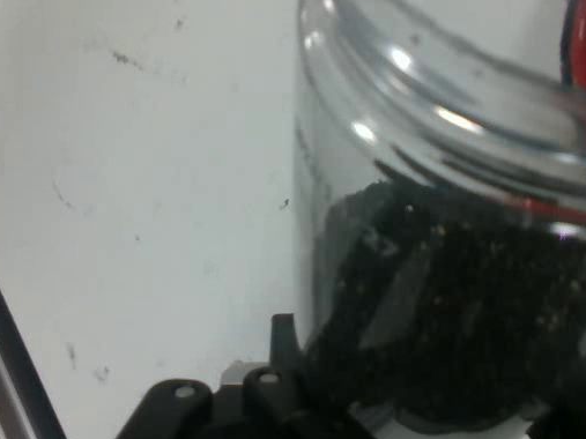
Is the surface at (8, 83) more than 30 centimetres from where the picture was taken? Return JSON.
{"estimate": true}
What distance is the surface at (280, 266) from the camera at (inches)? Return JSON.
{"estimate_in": 16.0}
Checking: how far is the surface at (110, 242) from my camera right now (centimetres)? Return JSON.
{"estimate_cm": 49.7}
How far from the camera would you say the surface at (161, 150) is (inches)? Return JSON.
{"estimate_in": 18.8}
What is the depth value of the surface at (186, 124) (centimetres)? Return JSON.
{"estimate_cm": 46.5}
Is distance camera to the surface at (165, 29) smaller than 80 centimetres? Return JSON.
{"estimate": true}
